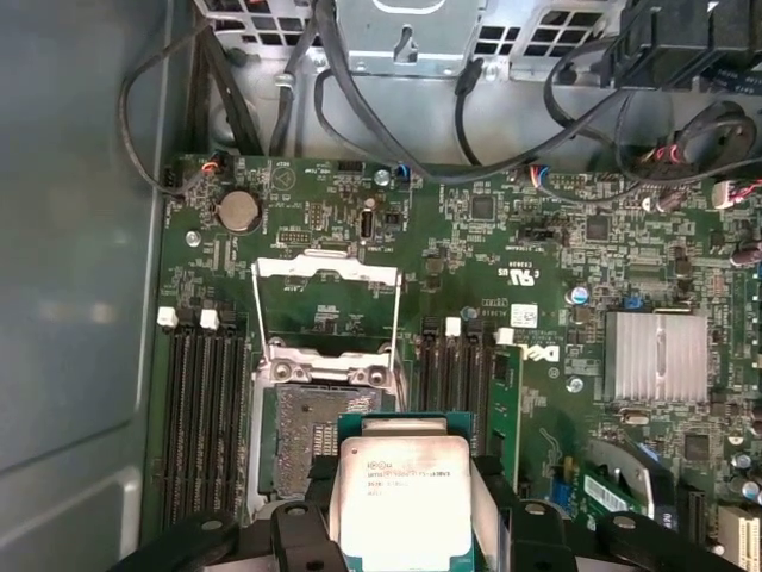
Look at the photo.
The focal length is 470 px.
- Width of the finned heatsink please.
- Probably around 4.6 centimetres.
- What depth would a depth sensor at the camera report for the finned heatsink?
- Maybe 22.2 centimetres.
